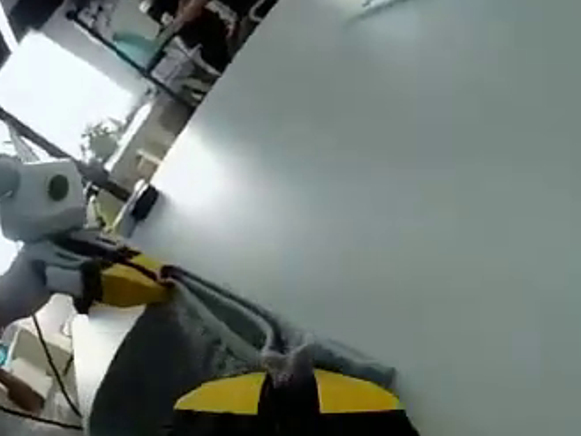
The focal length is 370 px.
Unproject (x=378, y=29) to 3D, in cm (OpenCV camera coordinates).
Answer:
(8.6, -18.0, 32.0)

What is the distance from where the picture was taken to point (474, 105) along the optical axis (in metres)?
0.18

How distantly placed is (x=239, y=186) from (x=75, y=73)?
458.3 cm

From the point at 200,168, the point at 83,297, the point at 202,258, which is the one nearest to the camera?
the point at 83,297

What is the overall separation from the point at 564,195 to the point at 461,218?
49 millimetres

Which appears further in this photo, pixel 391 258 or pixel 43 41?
pixel 43 41

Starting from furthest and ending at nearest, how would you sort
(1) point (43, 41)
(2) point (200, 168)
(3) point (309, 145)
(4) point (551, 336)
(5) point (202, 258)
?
(1) point (43, 41) → (2) point (200, 168) → (5) point (202, 258) → (3) point (309, 145) → (4) point (551, 336)

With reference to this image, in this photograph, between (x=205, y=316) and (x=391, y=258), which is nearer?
(x=391, y=258)

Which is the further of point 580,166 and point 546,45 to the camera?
point 546,45

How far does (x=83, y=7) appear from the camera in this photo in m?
1.51

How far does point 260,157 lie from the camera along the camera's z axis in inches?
14.15

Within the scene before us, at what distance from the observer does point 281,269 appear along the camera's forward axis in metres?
0.24

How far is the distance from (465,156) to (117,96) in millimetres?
4684

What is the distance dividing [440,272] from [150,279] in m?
0.19

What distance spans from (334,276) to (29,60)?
4.94m

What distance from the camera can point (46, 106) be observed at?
11.937 ft

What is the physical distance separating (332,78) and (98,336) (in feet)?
1.54

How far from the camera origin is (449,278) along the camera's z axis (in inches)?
5.71

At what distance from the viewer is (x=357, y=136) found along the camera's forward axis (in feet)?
0.83

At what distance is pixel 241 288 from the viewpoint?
0.857 ft

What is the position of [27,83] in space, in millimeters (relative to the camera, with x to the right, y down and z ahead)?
(-3159, -1599, 3471)

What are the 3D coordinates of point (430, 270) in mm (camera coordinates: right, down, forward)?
(61, 23, 154)

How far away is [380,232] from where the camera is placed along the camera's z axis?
0.622 ft
